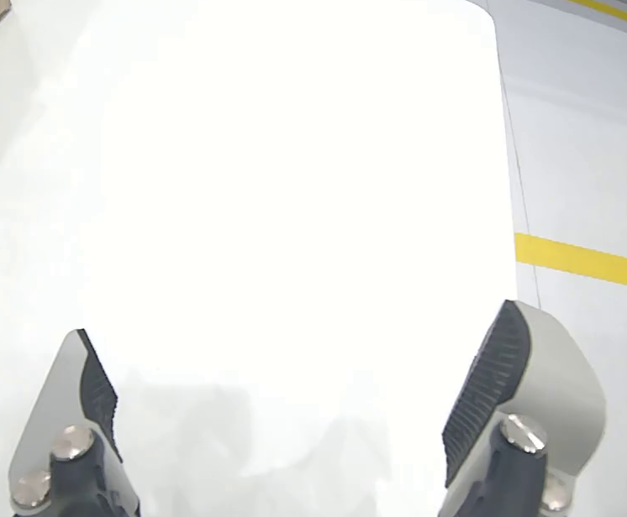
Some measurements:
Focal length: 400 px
I'm trying to figure out if point [557, 57] or point [42, 38] is closer to the camera. Which?
Point [42, 38]
I'm trying to figure out if point [257, 272] or point [467, 415] is closer to the camera. Which?
Point [467, 415]
I'm trying to figure out if point [561, 387] or point [188, 245] is closer to the camera. Which?
Point [561, 387]
